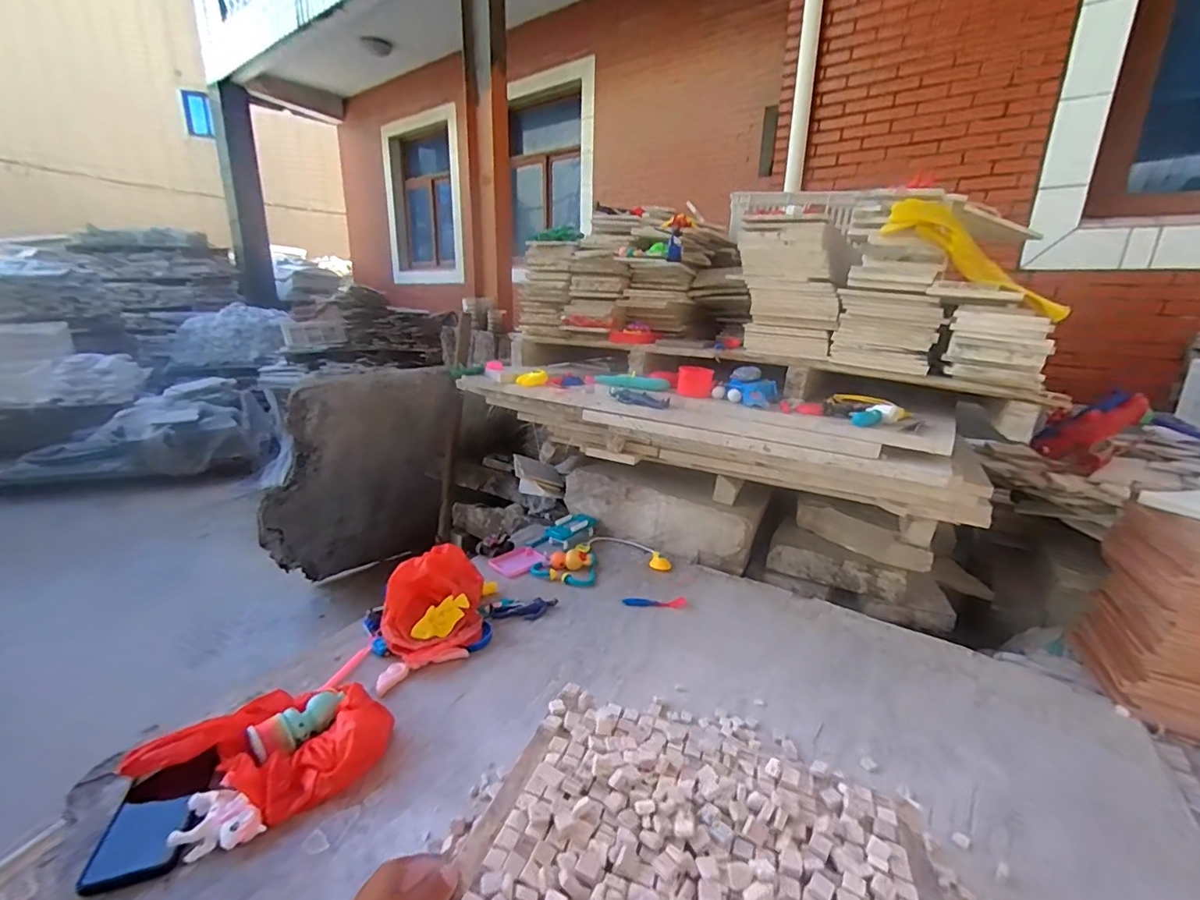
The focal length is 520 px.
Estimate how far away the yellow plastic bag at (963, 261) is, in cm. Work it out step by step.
Endpoints: (890, 212), (1070, 310)
Physical span: about 32.9 cm
Span in the image = sqrt((1070 - 890)^2 + (310 - 212)^2) = 205 px
Depth = focal length * physical span / span in the image = 520 * 32.9 / 205 = 83.5 cm
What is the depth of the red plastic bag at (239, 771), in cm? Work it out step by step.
Endpoints: (131, 779), (362, 685)
Physical span: about 32.5 cm
Span in the image = sqrt((362 - 131)^2 + (779 - 685)^2) = 249 px
Depth = focal length * physical span / span in the image = 520 * 32.5 / 249 = 67.9 cm
